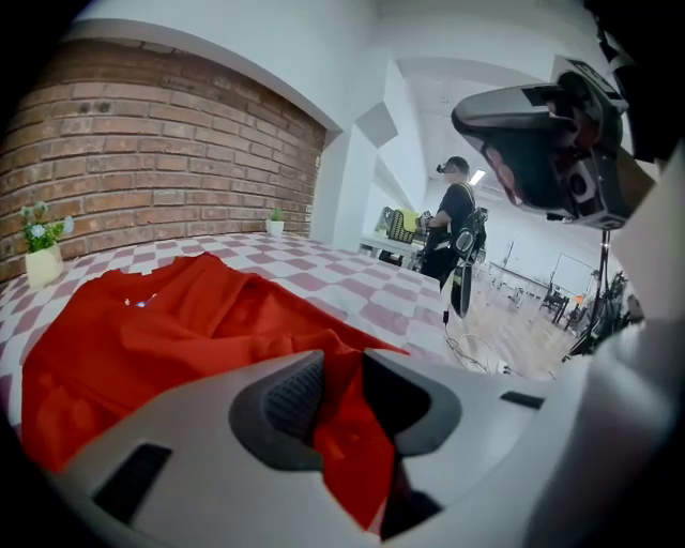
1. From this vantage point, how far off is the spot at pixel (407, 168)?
The camera is 2134 millimetres from the spot at pixel (407, 168).
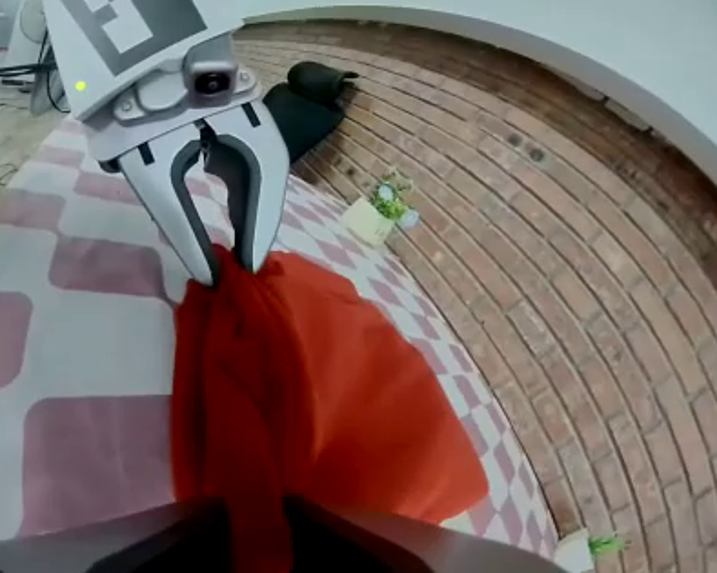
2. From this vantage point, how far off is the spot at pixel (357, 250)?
The camera is 620 millimetres from the spot at pixel (357, 250).
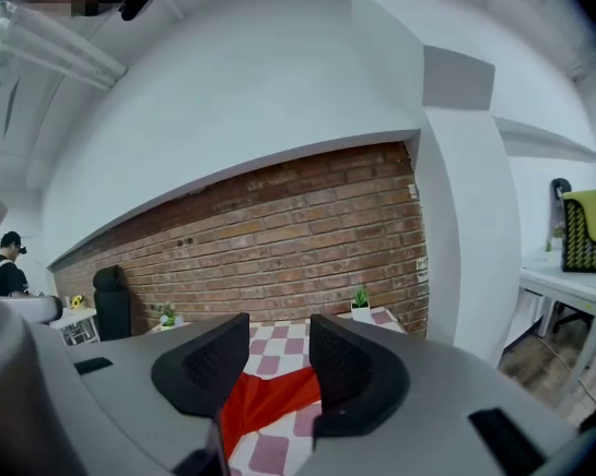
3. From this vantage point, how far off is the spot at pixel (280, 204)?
The camera is 671 millimetres from the spot at pixel (280, 204).
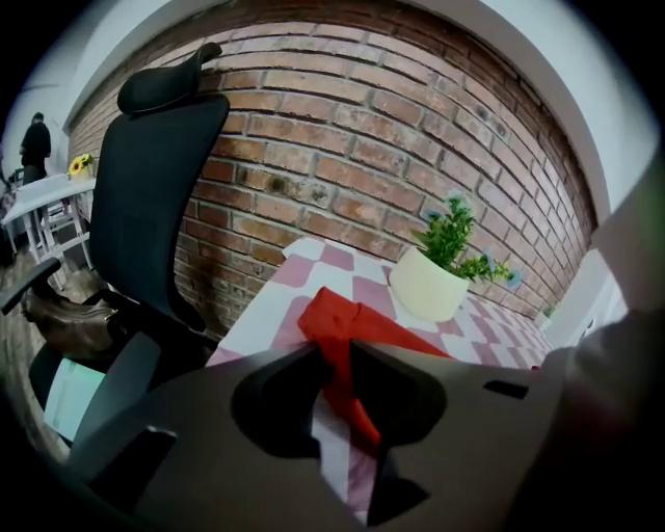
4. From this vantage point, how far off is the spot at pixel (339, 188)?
The camera is 314 millimetres from the spot at pixel (339, 188).
